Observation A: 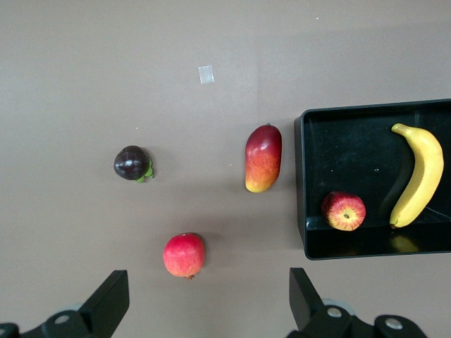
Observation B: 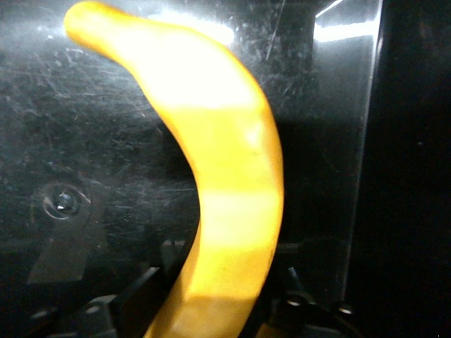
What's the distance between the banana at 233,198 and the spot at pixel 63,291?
0.116 m.
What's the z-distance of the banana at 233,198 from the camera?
0.104 m.
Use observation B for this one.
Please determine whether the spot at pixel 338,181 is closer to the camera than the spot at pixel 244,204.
No.
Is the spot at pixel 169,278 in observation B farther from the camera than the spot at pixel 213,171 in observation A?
No.
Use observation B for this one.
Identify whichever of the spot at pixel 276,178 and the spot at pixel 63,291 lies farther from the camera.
The spot at pixel 63,291.
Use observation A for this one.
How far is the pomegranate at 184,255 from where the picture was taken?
0.484 m.
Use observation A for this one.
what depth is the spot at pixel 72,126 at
0.514 m.
